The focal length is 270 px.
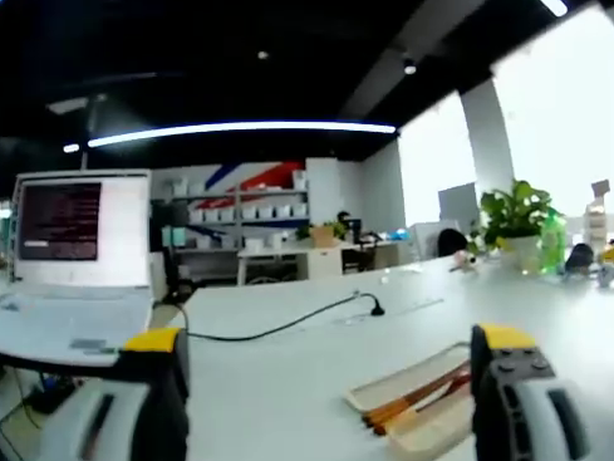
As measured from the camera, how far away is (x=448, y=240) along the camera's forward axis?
5.492 ft

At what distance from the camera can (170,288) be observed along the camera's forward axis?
364.9 cm

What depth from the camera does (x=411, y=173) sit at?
156.23 inches

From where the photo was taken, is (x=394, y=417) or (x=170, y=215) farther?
(x=170, y=215)

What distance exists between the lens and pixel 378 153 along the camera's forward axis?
16.058 ft

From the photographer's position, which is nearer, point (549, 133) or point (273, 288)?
point (273, 288)

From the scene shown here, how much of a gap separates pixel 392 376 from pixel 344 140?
16.978ft

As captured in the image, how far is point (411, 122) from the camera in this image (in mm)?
3727

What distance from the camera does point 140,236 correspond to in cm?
41.1

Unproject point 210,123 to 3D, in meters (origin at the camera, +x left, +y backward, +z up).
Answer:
(1.441, -3.427, 1.520)

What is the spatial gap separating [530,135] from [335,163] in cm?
403.5

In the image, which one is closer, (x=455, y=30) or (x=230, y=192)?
(x=455, y=30)

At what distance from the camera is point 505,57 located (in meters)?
1.651

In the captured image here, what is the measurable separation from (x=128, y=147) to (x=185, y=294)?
3002 millimetres

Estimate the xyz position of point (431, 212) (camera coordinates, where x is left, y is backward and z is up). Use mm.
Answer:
(-1832, -3575, 245)

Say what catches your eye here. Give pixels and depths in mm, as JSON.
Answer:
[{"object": "cutlery case", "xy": [425, 400], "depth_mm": 257}]

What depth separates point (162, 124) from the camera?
354.8 centimetres

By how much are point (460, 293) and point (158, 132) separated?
4172 millimetres
